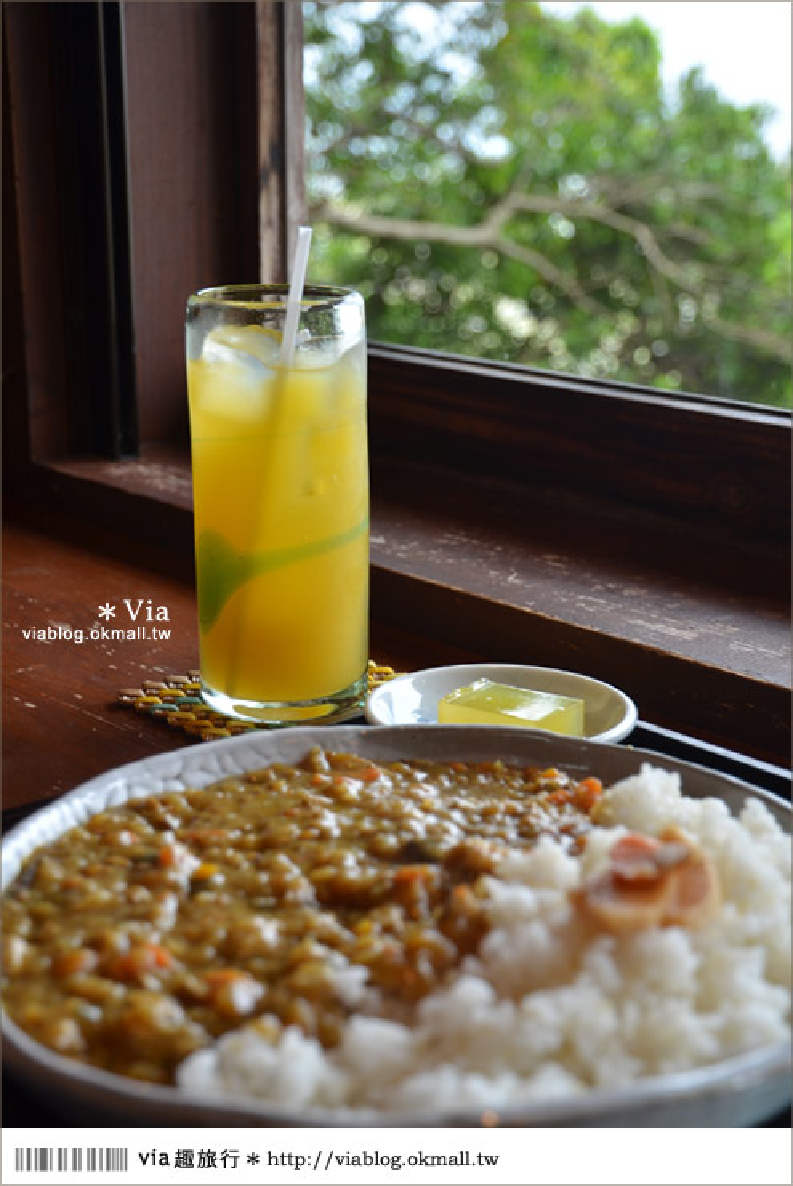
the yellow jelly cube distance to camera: 0.655 metres.
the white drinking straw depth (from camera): 0.650 metres.
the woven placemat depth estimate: 0.706 metres.
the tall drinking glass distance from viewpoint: 0.663 metres.
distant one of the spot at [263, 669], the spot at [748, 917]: The spot at [263, 669].
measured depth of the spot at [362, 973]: 0.494 metres.
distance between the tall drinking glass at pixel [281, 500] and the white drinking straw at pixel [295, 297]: 0.069 metres.
